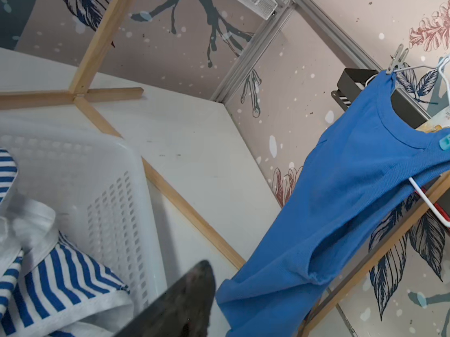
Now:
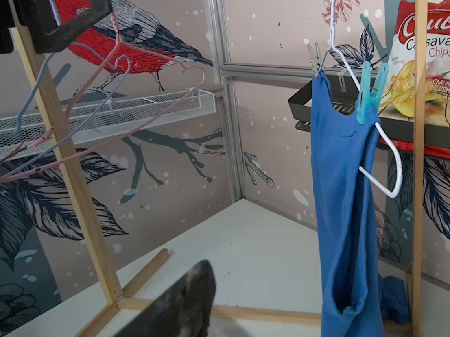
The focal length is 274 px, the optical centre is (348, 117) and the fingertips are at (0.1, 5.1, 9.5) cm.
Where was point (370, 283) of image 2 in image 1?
[340, 270]
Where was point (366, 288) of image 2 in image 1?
[338, 273]
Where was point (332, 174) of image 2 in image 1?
[364, 161]
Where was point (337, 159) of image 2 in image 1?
[380, 155]
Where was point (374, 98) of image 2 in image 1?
out of view
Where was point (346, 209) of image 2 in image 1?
[367, 200]
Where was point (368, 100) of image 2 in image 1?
out of view
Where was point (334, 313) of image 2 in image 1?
[300, 268]
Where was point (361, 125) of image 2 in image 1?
[440, 149]
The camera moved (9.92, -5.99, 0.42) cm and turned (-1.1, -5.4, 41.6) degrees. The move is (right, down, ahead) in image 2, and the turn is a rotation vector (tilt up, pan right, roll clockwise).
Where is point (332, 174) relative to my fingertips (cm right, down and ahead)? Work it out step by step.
Same point in image 1: (364, 161)
Lens distortion: small
Without the rotation = (364, 161) rotated by (1.1, 5.4, -41.6) degrees = (412, 126)
Parallax in x = 412 - 332 = 80 px
Pixels from centre = 412 - 348 = 64 px
Depth = (focal length * move right - pixels from centre * move ahead) / parallax = (274 * 9.92 - 64 * 0.42) / 80 = (2718.08 - 26.88) / 80 = 2691.2 / 80 = 33.6 cm
Right of the camera ≈ -2.0 cm
Down from the camera ≈ 6.5 cm
Offset = (right, down, depth) - fingertips = (-2.0, 6.5, 33.6) - (0.1, 5.1, 9.5) = (-2.1, 1.4, 24.1) cm
Would the fingertips close on that exact spot? no
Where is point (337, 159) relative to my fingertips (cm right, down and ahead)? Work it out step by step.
Same point in image 1: (380, 155)
Lens distortion: small
Without the rotation = (380, 155) rotated by (1.1, 5.4, -41.6) degrees = (420, 110)
Parallax in x = 420 - 337 = 83 px
Pixels from centre = 420 - 348 = 72 px
Depth = (focal length * move right - pixels from centre * move ahead) / parallax = (274 * 9.92 - 72 * 0.42) / 83 = (2718.08 - 30.24) / 83 = 2687.84 / 83 = 32.4 cm
Right of the camera ≈ -1.2 cm
Down from the camera ≈ 4.7 cm
Offset = (right, down, depth) - fingertips = (-1.2, 4.7, 32.4) - (0.1, 5.1, 9.5) = (-1.3, -0.4, 22.9) cm
Would the fingertips close on that exact spot? no
